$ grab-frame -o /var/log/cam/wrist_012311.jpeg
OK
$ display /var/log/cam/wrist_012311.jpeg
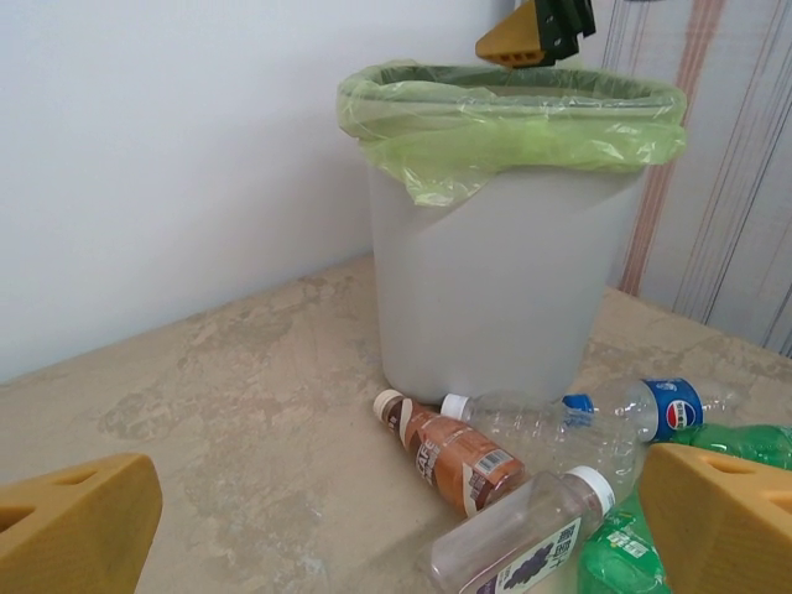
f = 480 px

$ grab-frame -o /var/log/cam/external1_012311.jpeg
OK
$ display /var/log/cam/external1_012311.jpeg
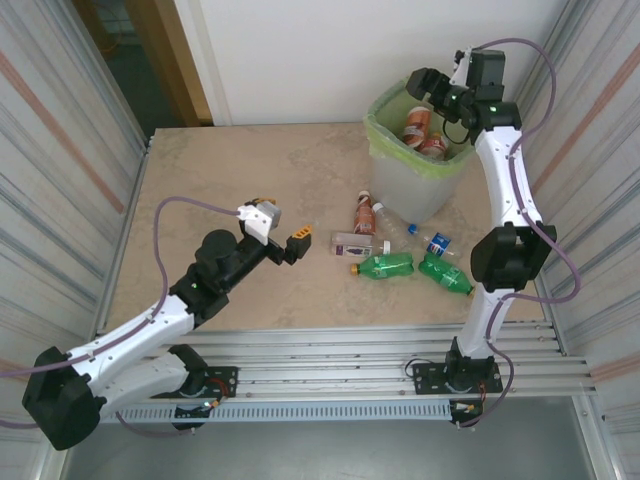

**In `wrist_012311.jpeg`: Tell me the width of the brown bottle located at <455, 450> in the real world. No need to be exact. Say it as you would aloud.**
six centimetres

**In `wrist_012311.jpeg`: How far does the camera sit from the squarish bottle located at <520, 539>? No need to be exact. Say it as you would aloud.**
thirty-one centimetres

